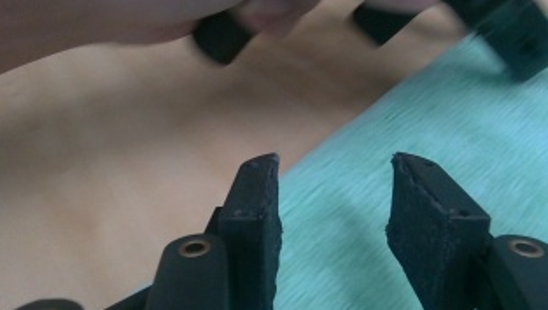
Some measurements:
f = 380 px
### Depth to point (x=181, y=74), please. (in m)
0.216 m

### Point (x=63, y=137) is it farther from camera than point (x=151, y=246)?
Yes

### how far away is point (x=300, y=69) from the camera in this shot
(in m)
0.200 m

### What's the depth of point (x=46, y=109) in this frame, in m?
0.220 m

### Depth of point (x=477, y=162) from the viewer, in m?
0.149 m

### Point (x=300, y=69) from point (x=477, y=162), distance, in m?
0.098 m

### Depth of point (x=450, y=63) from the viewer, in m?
0.181 m

